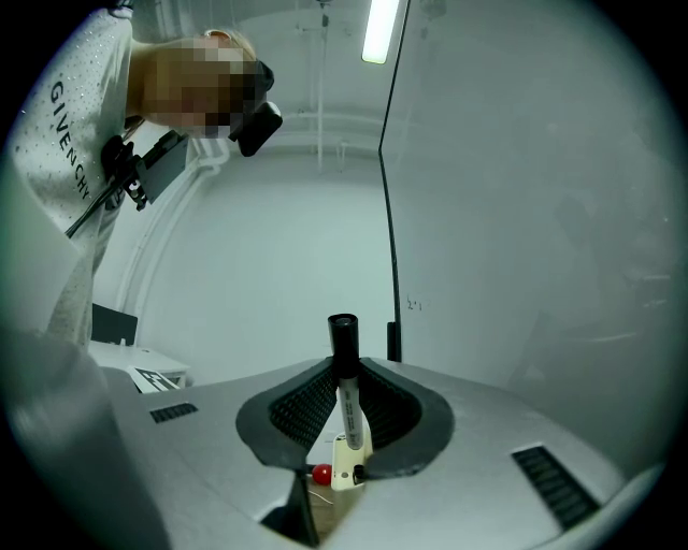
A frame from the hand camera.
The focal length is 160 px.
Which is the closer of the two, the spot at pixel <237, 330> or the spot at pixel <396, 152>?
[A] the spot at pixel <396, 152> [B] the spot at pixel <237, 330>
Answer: A
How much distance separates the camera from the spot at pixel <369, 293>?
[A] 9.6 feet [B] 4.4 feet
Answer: B
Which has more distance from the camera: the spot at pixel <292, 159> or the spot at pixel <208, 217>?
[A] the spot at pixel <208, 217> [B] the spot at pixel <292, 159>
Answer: B
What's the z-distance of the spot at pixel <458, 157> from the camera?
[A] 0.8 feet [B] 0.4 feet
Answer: B
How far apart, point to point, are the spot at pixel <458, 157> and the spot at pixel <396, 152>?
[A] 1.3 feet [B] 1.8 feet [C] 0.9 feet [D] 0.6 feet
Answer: C
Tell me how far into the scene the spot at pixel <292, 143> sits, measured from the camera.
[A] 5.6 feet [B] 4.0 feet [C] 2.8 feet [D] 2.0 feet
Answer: A
